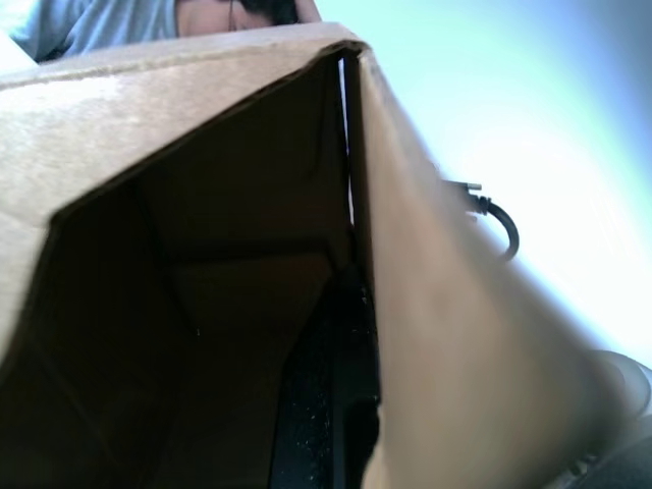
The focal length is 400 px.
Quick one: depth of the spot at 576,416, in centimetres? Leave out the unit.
2.9

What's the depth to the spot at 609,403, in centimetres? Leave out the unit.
2.9

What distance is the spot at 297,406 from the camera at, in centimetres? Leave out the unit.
6.3

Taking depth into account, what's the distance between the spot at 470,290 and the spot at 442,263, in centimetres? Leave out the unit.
0.5

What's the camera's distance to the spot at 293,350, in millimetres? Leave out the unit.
68

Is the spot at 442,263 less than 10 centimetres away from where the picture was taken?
Yep.

